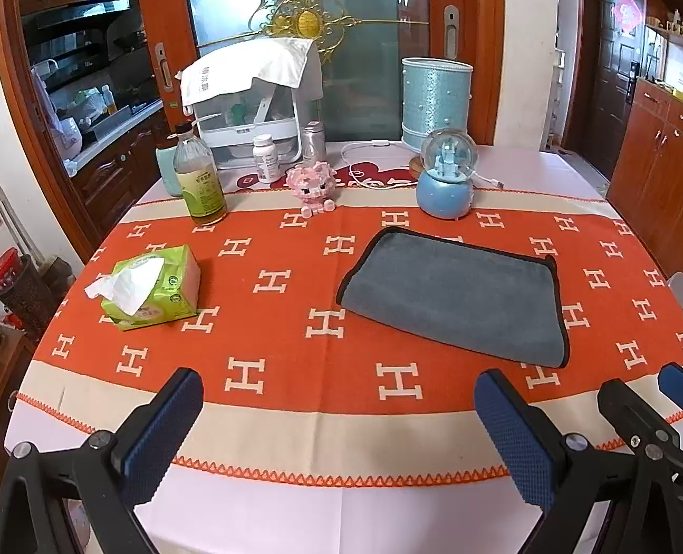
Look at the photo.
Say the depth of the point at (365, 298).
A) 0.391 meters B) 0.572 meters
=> A
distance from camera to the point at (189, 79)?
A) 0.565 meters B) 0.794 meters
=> A
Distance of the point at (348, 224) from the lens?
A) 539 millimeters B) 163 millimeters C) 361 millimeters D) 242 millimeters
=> A
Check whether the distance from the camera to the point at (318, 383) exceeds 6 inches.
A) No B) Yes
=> B
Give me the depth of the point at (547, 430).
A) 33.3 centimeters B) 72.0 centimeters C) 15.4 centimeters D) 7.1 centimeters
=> D
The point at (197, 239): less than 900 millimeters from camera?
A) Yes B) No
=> A
